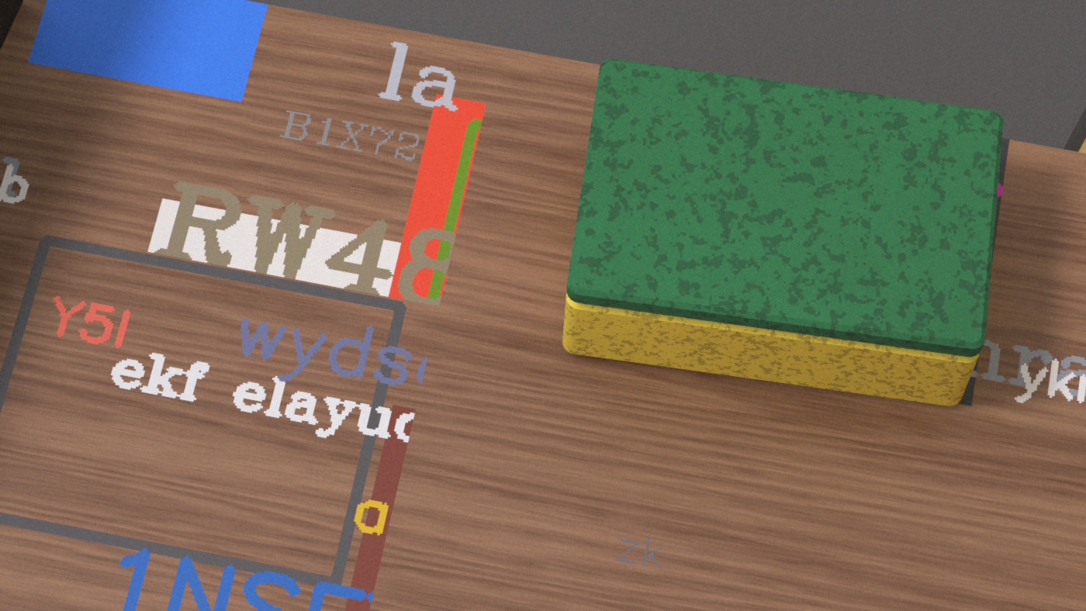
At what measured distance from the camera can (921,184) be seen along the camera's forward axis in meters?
0.59

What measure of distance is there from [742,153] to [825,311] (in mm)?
39

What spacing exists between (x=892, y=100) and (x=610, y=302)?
0.246 feet

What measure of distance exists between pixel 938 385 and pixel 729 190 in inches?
2.35

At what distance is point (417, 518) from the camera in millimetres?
596

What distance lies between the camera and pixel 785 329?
0.58 m

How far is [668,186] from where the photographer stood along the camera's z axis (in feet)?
1.95

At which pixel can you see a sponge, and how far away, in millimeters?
[784, 233], 589 millimeters

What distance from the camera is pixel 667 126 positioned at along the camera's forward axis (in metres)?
0.60

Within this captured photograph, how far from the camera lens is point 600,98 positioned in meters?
0.60

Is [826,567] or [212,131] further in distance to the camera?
[212,131]

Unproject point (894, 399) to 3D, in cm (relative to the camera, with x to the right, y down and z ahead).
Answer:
(7.4, 2.0, 61.0)

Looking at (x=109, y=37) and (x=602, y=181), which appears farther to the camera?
(x=109, y=37)

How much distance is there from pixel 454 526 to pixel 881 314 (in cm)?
9.8

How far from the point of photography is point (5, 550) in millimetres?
591

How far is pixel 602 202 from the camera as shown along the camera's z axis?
59.1 cm

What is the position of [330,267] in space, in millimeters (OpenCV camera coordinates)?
(-46, -8, 620)
